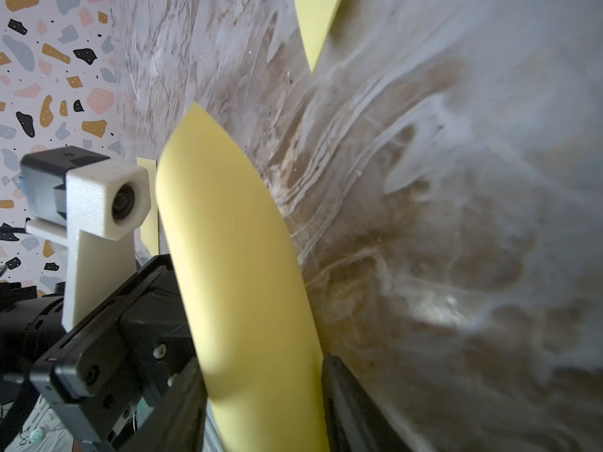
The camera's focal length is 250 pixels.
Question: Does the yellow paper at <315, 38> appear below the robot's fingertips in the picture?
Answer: no

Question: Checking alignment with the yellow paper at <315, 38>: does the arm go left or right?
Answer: right

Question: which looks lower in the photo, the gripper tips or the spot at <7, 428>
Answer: the spot at <7, 428>

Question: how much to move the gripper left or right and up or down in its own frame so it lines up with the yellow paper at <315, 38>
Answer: 17 millimetres right and 103 millimetres up

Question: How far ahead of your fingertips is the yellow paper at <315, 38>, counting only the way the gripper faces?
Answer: 47 millimetres

